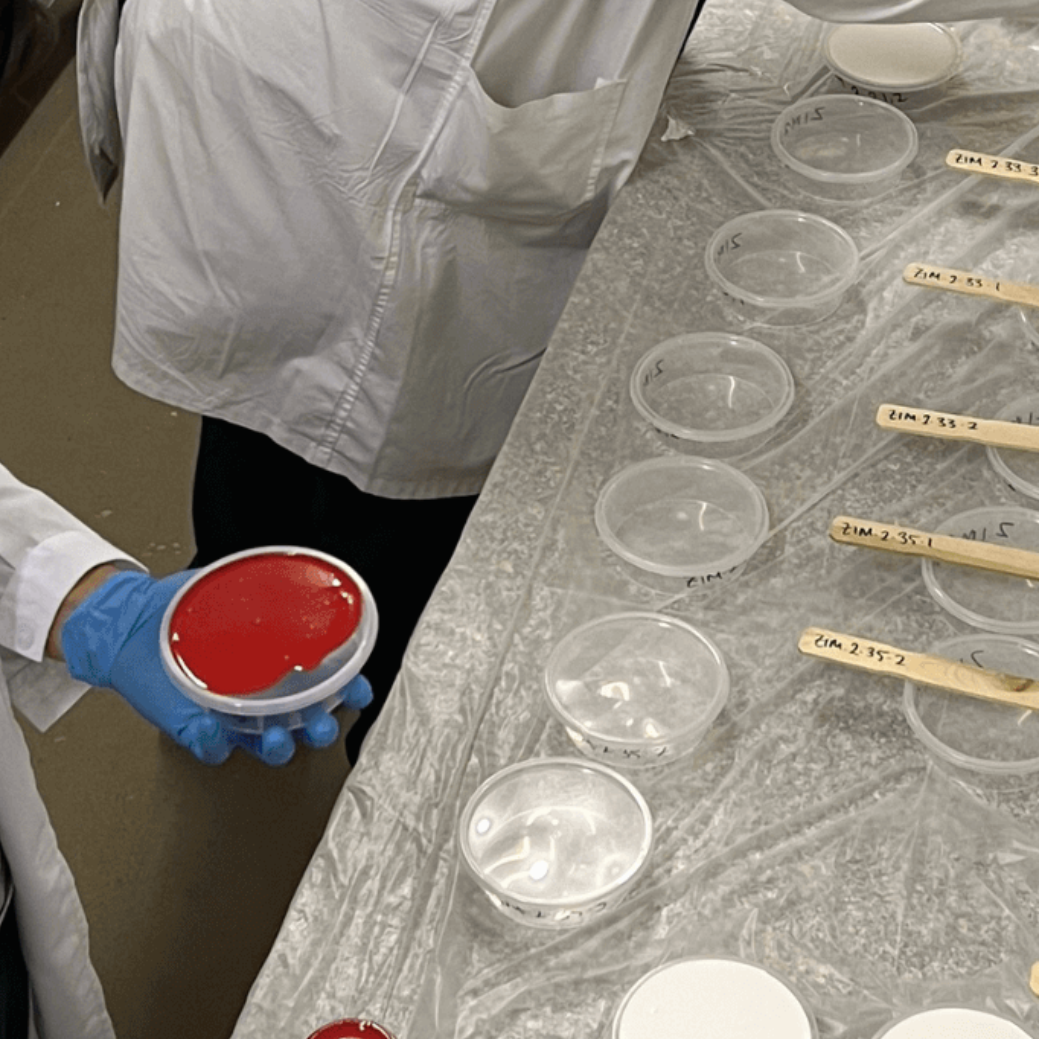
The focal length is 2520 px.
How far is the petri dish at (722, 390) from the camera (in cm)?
210.2
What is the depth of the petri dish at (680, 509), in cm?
198.4
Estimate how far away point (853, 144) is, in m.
2.37
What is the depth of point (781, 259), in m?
2.23
